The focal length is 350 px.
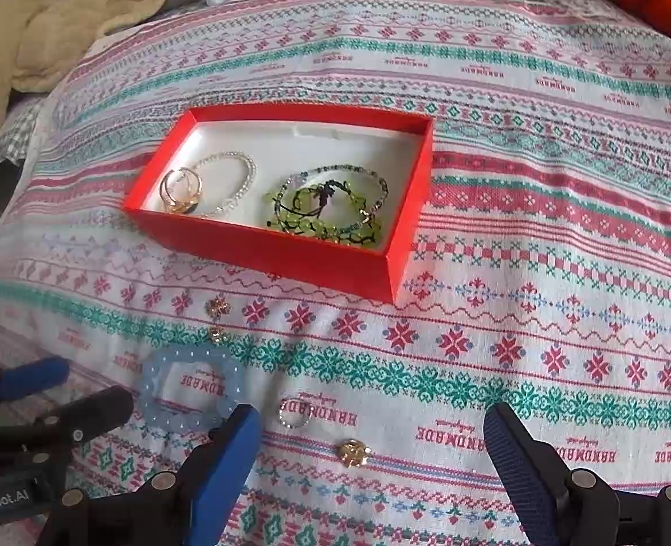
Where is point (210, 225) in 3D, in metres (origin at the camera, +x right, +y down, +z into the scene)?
(-0.067, -0.026, 0.179)

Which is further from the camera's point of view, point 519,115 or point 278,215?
point 519,115

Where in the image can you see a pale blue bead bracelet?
(182,365)

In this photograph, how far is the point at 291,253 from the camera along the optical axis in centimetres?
17.8

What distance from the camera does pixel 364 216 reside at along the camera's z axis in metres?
0.18

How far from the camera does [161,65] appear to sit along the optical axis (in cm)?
38.4

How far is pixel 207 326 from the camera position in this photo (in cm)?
21.2

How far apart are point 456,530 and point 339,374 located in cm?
10.2

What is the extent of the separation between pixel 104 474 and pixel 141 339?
9.6 centimetres

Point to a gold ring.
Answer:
(353, 453)

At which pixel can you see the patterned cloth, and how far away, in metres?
[601,256], 0.178 metres

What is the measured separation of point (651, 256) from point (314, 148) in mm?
237

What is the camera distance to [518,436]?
7.8cm

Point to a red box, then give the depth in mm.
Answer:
[269, 251], 185 mm

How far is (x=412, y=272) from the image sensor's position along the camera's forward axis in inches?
7.97

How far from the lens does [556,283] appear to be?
0.17 meters

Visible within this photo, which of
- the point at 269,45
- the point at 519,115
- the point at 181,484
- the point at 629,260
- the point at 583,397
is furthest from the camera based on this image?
the point at 269,45

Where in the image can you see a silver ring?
(294, 414)

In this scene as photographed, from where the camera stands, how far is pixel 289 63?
32.5cm

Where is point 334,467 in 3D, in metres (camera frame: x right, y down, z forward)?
(-0.002, 0.095, 0.156)

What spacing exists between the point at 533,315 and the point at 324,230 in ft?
0.39

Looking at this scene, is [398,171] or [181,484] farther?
[398,171]
